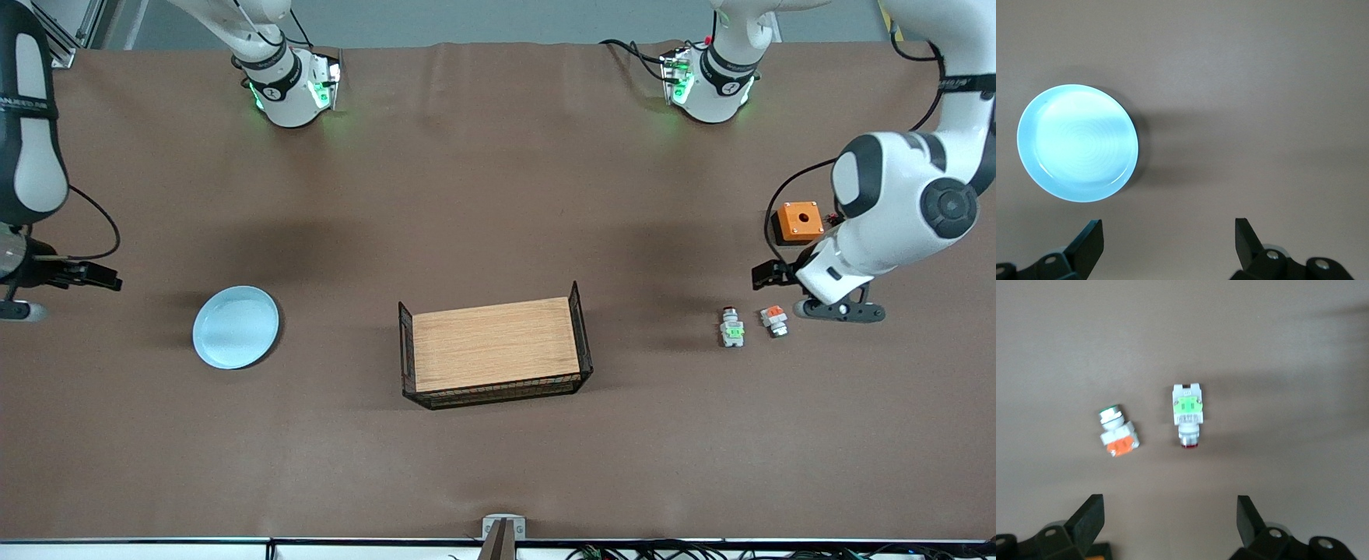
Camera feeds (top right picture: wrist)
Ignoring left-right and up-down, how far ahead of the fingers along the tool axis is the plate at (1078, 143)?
About 20.1 cm along the axis.
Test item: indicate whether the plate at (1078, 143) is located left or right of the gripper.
Left.
